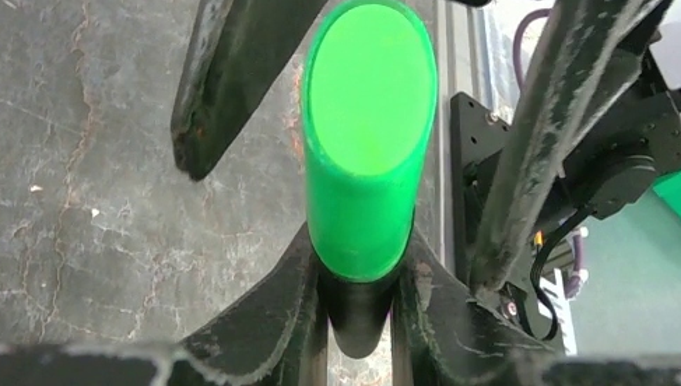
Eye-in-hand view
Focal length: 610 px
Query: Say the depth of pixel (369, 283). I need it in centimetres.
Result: 9.7 centimetres
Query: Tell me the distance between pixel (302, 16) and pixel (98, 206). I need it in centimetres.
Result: 16.6 centimetres
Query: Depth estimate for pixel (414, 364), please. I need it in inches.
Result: 2.8 inches
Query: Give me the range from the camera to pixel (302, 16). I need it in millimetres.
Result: 124 millimetres
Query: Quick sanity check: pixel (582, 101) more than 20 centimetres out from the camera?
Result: Nope
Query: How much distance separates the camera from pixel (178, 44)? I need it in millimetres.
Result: 325 millimetres
